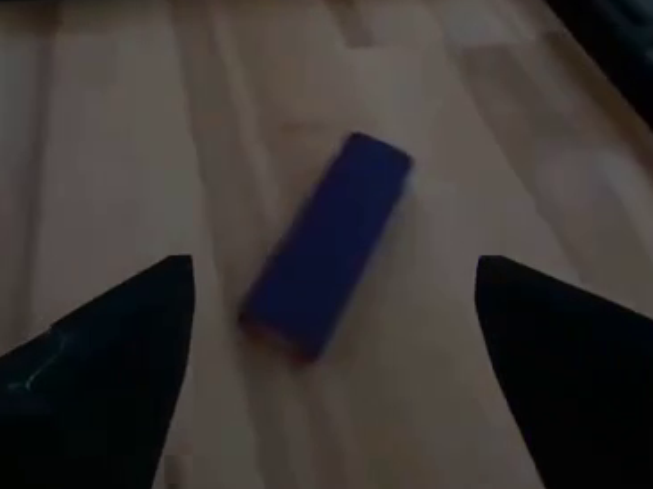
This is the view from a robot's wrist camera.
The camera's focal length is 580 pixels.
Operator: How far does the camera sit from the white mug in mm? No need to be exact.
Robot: no white mug in view
Operator: Where in the image can you see the purple block?
Robot: 330,243
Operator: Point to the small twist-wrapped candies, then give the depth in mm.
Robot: small twist-wrapped candies not visible
